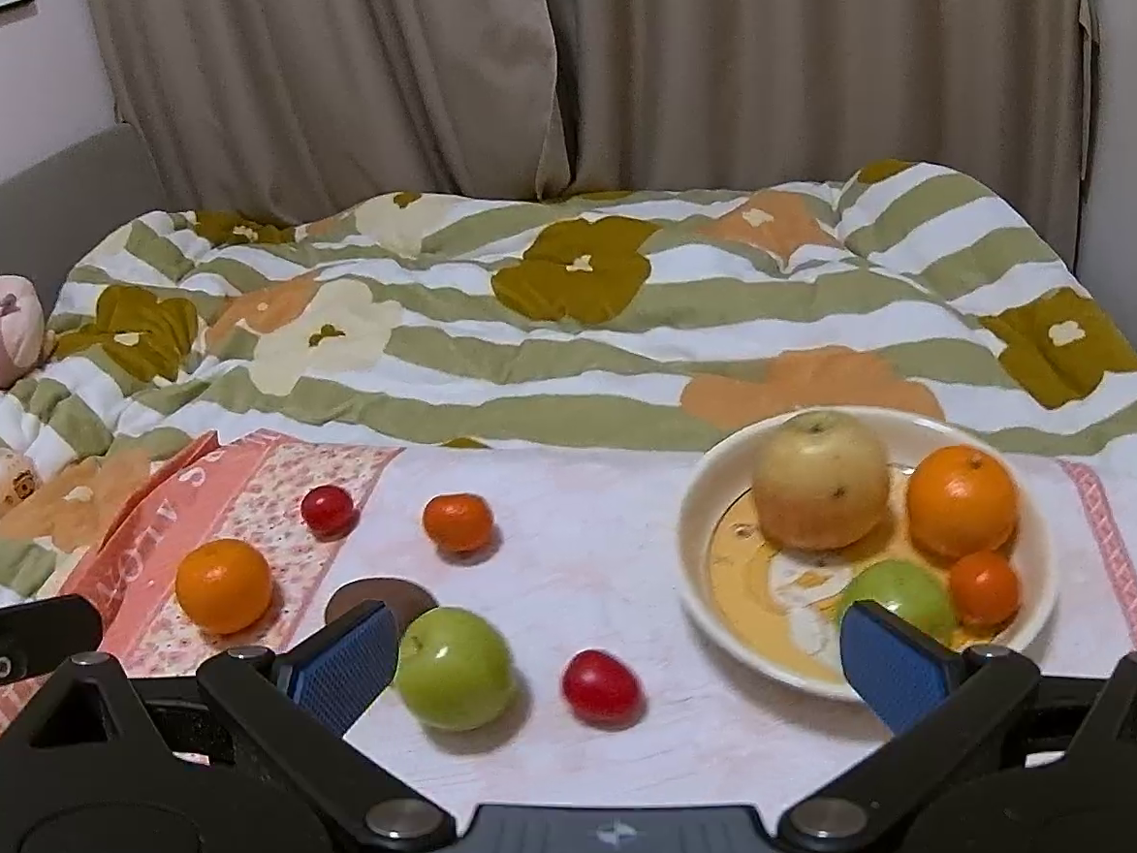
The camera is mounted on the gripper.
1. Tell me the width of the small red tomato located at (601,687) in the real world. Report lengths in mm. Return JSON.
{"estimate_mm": 40}
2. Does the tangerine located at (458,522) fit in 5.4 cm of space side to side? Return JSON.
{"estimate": true}
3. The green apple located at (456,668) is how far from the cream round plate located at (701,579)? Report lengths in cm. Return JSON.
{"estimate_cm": 12.7}
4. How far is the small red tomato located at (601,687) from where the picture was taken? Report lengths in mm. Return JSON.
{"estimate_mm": 298}
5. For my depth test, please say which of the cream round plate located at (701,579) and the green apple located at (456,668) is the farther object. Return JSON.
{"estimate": "cream round plate"}
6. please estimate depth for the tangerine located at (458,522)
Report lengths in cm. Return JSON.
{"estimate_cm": 38.6}
